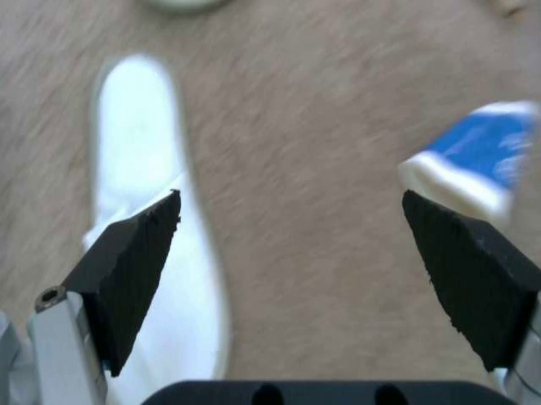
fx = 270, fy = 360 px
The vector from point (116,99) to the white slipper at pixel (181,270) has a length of 6.0 in.
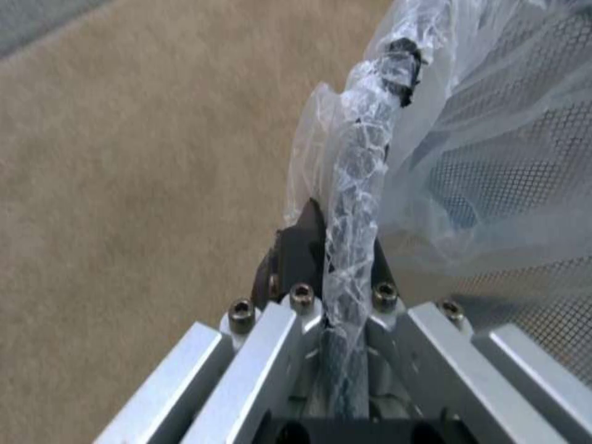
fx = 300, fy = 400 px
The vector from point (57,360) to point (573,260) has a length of 19.7 in.
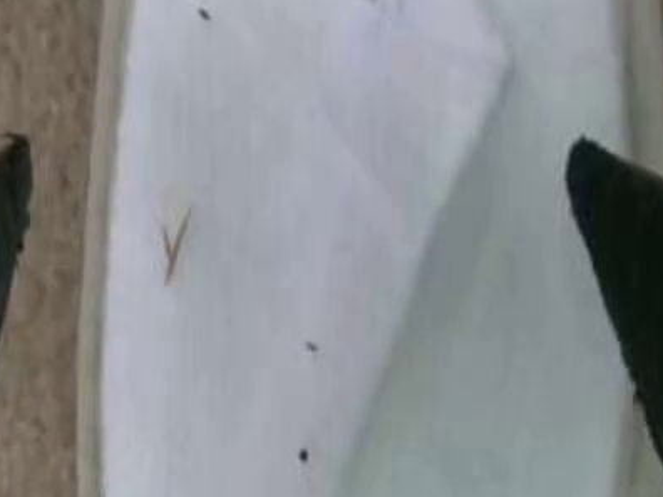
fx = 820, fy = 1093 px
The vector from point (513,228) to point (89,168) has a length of 3.2 in.
